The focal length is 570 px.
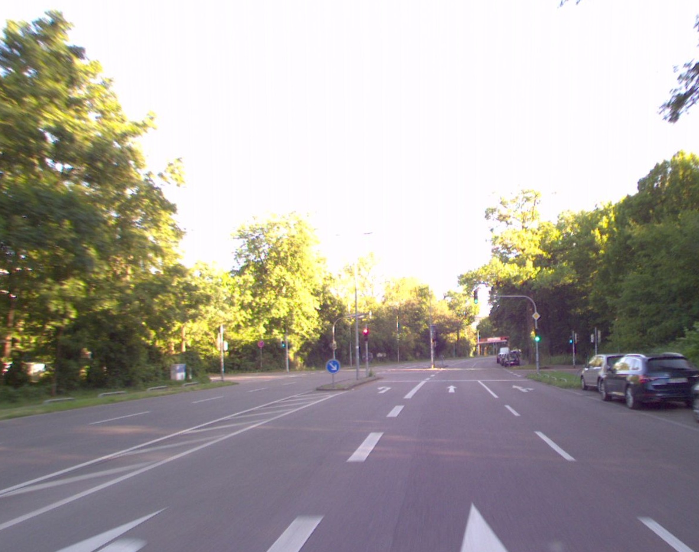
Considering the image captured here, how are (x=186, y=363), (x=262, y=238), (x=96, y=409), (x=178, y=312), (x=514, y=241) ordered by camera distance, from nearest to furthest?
1. (x=96, y=409)
2. (x=178, y=312)
3. (x=186, y=363)
4. (x=514, y=241)
5. (x=262, y=238)

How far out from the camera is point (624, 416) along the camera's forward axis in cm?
1256

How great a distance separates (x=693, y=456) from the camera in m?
7.46

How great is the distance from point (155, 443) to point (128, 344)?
23.2 metres

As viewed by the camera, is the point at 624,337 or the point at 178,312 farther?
the point at 178,312

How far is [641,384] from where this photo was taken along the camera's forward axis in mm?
13799

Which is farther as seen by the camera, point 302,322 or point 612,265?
point 302,322

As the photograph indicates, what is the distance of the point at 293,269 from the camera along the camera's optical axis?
59.2m

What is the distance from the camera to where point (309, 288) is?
56.5m

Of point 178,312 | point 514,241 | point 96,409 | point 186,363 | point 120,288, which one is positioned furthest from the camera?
point 514,241

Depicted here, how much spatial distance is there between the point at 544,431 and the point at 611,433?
4.20 feet

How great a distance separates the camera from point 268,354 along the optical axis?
183 feet

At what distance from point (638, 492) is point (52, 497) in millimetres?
6494

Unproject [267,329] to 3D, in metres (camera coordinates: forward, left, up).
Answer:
(58.55, 7.81, -5.51)

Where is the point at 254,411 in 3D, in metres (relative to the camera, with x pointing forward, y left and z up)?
(16.41, 2.61, -3.83)

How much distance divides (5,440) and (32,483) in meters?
5.23

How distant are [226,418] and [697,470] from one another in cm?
1108

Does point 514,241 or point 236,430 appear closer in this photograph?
point 236,430

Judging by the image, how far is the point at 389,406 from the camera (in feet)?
55.7

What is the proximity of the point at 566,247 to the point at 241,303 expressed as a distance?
32076mm

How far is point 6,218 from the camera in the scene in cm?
1946

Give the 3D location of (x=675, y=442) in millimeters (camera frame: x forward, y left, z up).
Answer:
(8718, -5476, -2736)

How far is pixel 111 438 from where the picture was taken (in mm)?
11598
